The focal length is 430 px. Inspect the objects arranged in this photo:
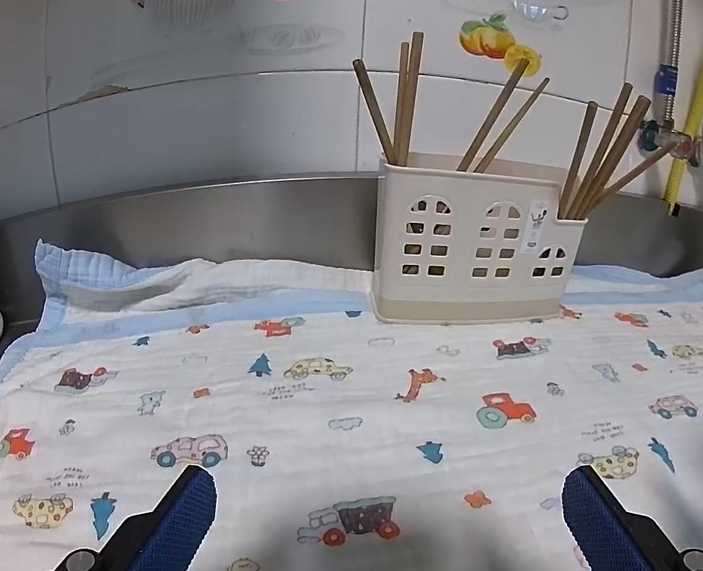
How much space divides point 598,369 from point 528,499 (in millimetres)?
168

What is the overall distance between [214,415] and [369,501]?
0.124m

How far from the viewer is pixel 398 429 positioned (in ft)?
0.885

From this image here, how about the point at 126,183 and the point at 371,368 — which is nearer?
the point at 371,368

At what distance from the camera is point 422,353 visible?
346mm

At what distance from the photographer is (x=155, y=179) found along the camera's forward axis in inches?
16.08

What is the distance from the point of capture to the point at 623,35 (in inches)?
15.61

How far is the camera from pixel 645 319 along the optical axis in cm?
40.9

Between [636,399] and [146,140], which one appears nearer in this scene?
[636,399]

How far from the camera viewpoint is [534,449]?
9.83 inches

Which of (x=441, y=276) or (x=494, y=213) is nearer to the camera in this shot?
(x=494, y=213)

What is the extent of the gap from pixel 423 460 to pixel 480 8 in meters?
0.435

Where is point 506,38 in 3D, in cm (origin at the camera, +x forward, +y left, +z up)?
(39.5, -15.8, 27.5)

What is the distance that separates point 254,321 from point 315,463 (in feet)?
0.572

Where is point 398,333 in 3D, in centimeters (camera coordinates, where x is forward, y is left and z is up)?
(37.3, -4.1, -4.2)

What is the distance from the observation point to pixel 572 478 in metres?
0.095

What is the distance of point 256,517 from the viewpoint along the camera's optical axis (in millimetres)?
207

